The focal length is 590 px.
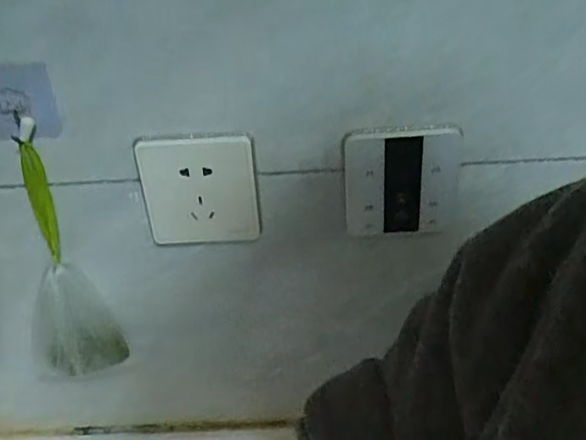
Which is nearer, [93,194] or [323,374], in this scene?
[93,194]

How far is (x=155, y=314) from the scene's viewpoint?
1.800 ft

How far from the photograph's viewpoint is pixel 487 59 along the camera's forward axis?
15.90 inches

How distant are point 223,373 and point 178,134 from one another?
27.2 cm

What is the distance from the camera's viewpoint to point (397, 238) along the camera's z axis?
0.486 m

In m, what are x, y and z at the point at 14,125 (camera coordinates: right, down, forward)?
(-0.198, -0.068, 0.423)

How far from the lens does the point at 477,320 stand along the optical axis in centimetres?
27.0

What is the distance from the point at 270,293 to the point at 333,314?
2.56 inches

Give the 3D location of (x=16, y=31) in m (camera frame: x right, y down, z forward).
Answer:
(-0.199, -0.136, 0.427)

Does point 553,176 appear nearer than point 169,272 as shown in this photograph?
Yes

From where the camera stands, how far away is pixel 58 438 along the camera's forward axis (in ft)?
2.074

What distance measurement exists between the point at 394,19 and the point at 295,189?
0.149 meters

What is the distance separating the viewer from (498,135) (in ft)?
1.433

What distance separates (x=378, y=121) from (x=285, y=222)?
0.113 m

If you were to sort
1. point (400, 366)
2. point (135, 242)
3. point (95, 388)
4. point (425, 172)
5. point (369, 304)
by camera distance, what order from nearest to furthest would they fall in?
1. point (400, 366)
2. point (425, 172)
3. point (135, 242)
4. point (369, 304)
5. point (95, 388)

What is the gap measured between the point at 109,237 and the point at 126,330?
0.113 m

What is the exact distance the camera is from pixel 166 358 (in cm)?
58.4

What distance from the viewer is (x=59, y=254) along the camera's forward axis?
1.587ft

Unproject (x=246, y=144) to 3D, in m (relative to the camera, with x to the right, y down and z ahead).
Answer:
(-0.034, -0.055, 0.437)

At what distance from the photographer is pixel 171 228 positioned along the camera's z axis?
0.483 metres

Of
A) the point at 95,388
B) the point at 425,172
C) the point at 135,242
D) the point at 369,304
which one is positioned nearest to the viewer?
the point at 425,172

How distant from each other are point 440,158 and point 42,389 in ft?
1.452

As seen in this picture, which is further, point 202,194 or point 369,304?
point 369,304
